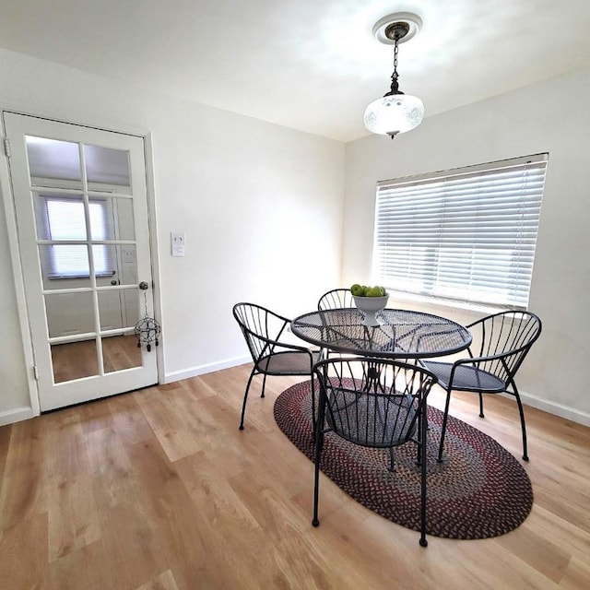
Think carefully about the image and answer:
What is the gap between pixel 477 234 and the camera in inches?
106

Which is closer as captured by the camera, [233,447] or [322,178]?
[233,447]

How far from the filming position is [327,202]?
12.2 ft

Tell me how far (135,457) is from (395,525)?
4.83 feet

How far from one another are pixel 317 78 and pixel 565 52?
1522mm

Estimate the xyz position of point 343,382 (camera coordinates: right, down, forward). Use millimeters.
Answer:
(423, 761, 2750)

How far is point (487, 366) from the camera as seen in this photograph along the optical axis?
254 centimetres

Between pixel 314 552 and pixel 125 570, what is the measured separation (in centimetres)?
74

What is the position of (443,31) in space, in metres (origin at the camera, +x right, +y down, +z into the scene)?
(0.82, -1.46, 1.74)

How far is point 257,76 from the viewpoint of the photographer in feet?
7.39

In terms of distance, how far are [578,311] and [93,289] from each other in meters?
3.53

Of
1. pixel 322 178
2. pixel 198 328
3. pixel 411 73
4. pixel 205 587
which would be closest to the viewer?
pixel 205 587

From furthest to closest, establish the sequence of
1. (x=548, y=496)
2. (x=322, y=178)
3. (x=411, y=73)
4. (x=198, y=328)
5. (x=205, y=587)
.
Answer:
(x=322, y=178)
(x=198, y=328)
(x=411, y=73)
(x=548, y=496)
(x=205, y=587)

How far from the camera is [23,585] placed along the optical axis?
1162mm

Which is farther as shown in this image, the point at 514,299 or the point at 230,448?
the point at 514,299

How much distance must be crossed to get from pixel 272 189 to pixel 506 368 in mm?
2529

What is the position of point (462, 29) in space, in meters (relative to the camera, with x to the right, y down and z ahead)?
(0.91, -1.45, 1.72)

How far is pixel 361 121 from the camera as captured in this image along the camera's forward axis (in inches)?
122

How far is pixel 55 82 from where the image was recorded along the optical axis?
212cm

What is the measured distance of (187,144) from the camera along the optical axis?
267 cm

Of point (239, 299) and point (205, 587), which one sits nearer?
point (205, 587)

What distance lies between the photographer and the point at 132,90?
2.38m

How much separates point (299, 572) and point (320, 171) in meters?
3.43
